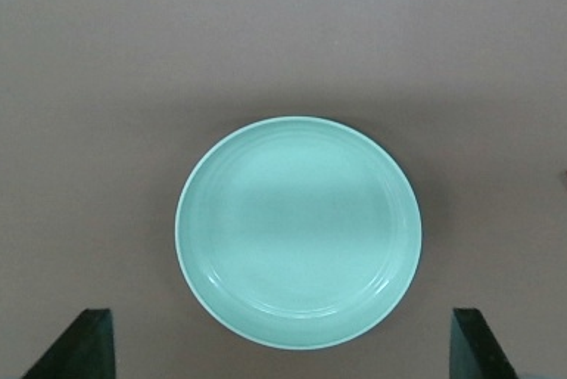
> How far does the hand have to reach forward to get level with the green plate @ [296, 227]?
31.2cm forward.
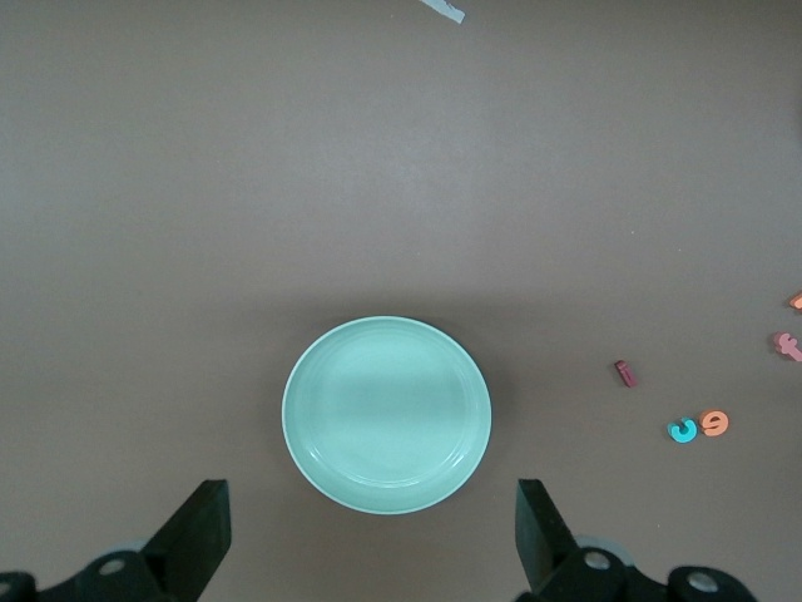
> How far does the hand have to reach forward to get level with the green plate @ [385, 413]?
31.2cm forward.
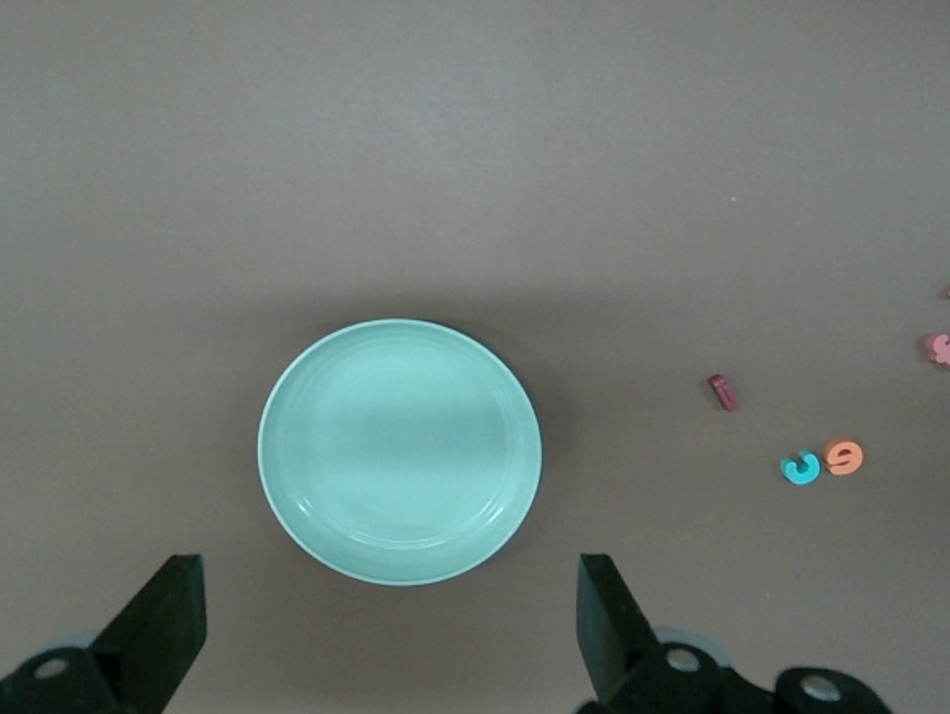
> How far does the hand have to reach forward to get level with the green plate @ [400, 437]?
29.5cm forward.
